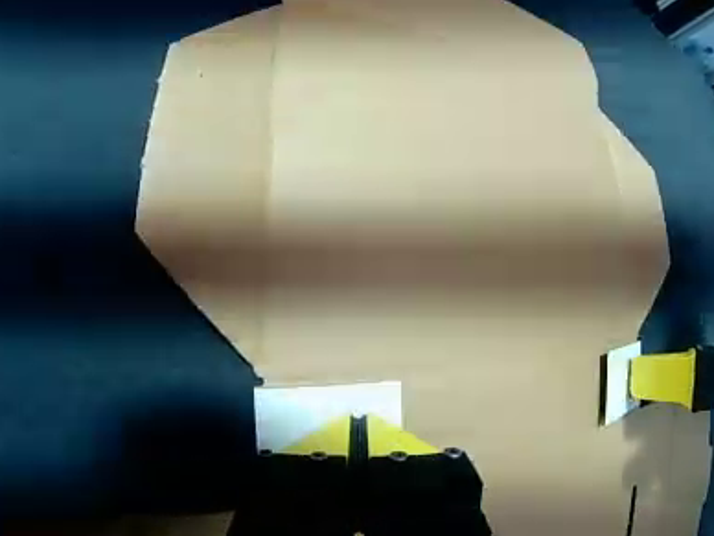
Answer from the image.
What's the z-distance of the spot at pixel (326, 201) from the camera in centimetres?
11.6 centimetres
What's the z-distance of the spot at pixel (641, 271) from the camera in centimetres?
16.8 centimetres
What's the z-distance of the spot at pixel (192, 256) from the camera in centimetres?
9.9 centimetres
